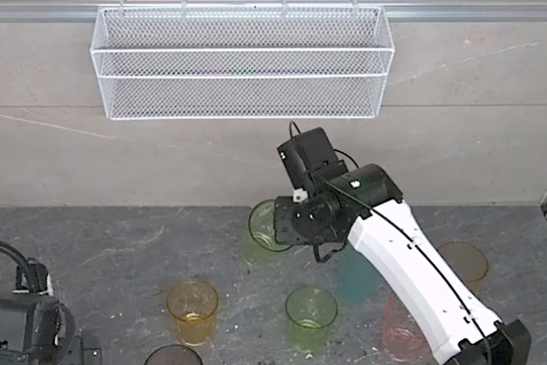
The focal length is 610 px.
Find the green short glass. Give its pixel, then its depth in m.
(310, 317), 1.047 m
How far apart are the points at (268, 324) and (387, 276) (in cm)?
41.1
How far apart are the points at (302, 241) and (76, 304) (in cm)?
44.7
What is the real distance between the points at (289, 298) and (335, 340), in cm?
12.4
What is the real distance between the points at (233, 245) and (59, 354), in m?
0.54
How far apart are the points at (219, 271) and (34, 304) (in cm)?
58.8
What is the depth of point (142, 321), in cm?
107.4
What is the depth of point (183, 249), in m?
1.17
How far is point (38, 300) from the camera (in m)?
0.57
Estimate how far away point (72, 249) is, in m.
1.17
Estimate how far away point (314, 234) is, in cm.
82.5
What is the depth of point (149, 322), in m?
1.07
